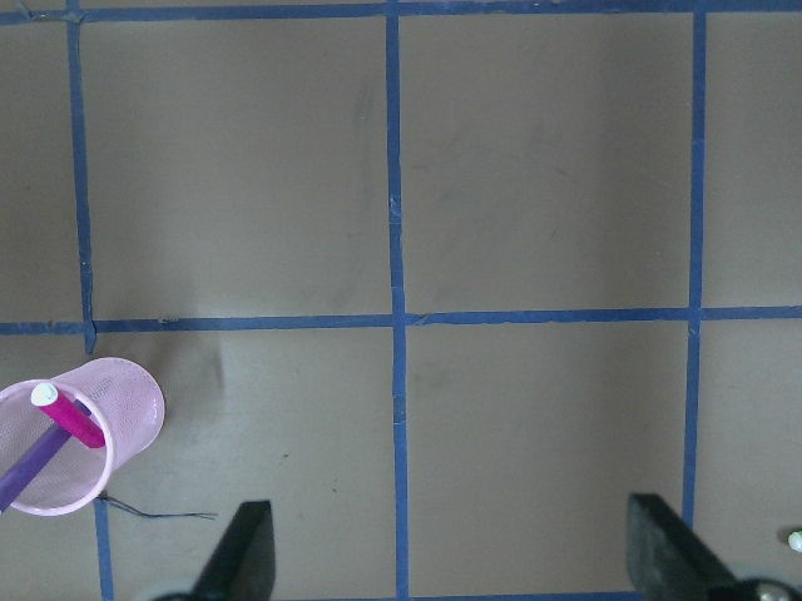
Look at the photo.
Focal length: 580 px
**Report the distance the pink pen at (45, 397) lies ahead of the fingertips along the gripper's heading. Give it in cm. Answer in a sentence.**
The remaining forward travel before the fingers are even with the pink pen at (45, 397) is 19.5 cm.

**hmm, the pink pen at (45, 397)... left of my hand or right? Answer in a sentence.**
With respect to the fingers, the pink pen at (45, 397) is located on the left.

